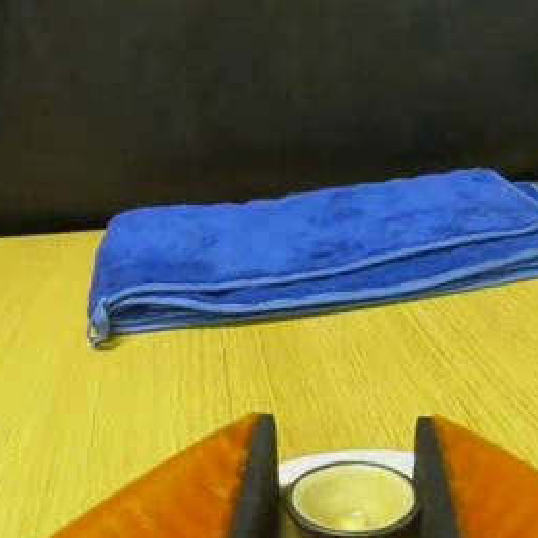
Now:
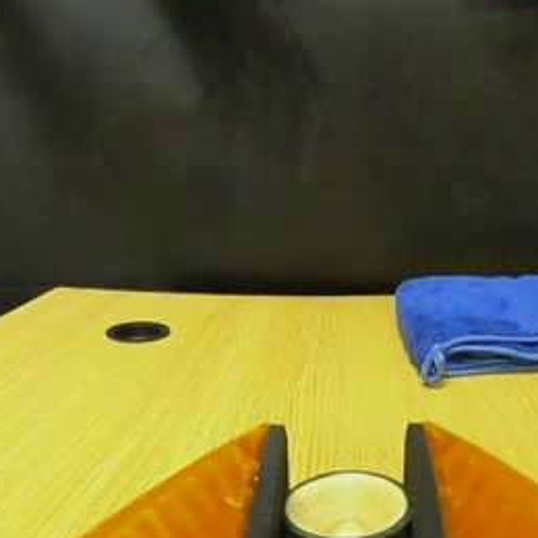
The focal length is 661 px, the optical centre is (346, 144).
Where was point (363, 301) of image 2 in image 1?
[78, 239]
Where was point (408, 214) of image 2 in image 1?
[121, 140]
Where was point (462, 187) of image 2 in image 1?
[177, 106]
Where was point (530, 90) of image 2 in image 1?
out of view
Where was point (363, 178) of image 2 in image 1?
[68, 104]
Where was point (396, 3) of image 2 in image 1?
out of view
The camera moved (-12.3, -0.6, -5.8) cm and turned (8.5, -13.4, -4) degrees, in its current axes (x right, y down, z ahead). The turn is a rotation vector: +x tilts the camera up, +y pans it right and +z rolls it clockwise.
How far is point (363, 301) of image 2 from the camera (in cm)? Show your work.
Same point in image 1: (78, 239)
Lens distortion: too large to triangulate
Depth by eye ≈ 61.5 cm
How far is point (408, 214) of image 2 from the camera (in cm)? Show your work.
Same point in image 1: (121, 140)
Lens distortion: too large to triangulate
Depth by eye ≈ 62.6 cm
